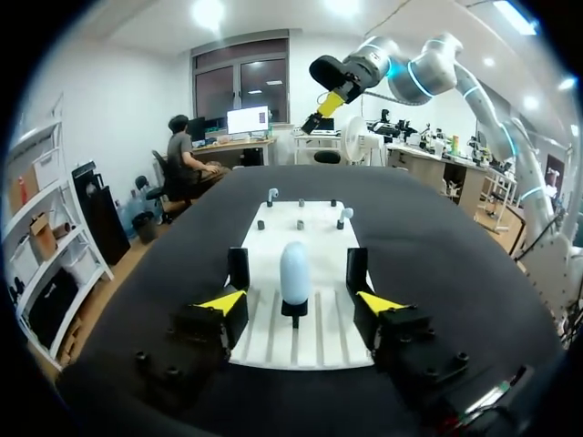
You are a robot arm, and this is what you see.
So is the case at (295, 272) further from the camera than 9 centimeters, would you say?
yes
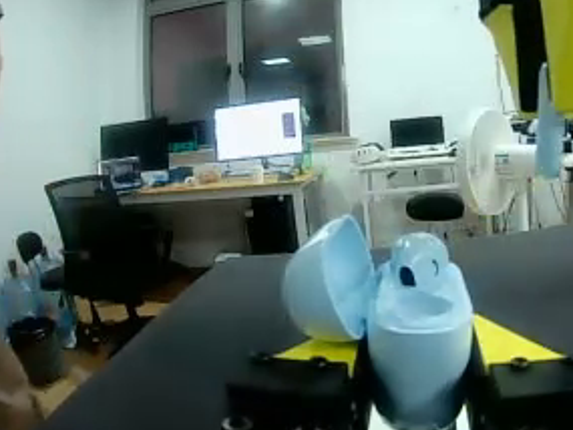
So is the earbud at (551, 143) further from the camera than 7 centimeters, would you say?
yes
